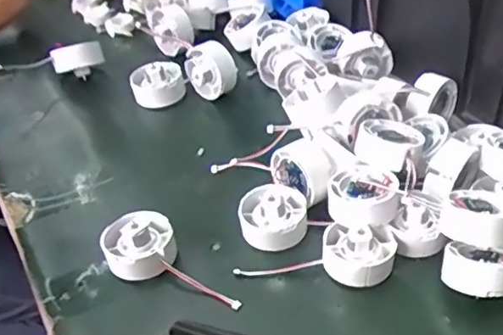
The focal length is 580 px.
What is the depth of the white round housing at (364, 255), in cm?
44.7
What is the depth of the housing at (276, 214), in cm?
48.2
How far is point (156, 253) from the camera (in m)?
0.43
